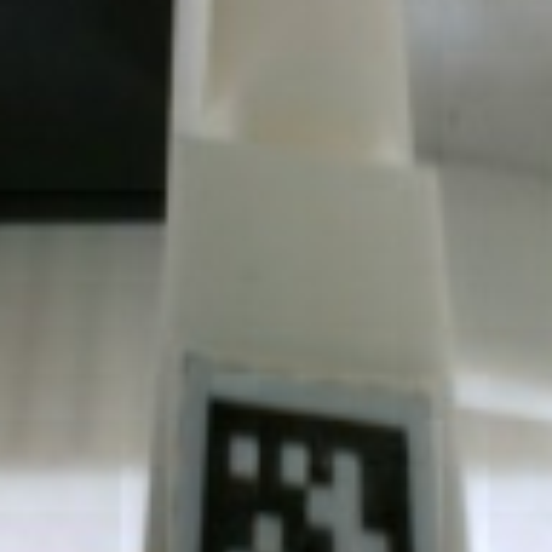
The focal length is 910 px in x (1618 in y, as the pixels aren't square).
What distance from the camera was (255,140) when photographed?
0.120 metres

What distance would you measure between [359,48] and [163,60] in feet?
0.125

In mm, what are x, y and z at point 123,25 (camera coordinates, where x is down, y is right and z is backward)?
(-23, -24, -146)

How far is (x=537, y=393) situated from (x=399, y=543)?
5.9cm

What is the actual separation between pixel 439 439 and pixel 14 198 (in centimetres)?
9.6

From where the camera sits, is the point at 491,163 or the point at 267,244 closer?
the point at 267,244

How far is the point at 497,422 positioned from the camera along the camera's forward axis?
14.4 cm

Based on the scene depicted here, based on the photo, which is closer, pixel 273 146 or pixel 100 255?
pixel 273 146

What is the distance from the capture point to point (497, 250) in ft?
0.499

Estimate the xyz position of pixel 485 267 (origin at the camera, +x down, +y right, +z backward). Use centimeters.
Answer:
(-0.1, 3.5, -15.1)

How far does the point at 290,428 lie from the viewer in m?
0.095

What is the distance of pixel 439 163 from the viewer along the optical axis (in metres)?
0.154

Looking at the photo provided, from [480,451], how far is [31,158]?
0.081 m

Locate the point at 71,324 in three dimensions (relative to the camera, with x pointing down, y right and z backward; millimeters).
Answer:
(5, -36, -160)

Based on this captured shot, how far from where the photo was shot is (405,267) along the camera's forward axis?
0.344 ft

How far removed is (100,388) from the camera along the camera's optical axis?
0.155 m

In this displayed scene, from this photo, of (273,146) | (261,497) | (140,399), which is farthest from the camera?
(140,399)

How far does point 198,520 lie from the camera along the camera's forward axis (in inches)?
3.53

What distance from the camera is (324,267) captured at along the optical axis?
104 millimetres

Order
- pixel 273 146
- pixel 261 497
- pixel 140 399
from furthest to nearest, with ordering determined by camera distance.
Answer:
pixel 140 399, pixel 273 146, pixel 261 497

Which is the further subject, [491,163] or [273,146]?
[491,163]

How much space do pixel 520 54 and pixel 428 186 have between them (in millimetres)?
42
